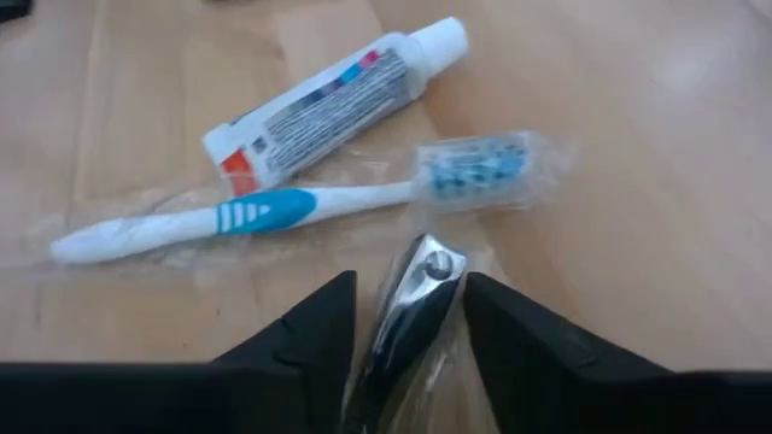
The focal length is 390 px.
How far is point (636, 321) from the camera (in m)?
0.104
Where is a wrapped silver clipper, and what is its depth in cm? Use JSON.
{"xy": [416, 303], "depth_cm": 9.6}
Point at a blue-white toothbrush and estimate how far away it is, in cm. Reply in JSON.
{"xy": [267, 217], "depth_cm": 12.2}
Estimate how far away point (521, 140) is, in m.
0.120
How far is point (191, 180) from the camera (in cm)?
14.6
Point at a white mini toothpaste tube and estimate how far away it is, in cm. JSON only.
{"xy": [332, 101], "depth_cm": 13.8}
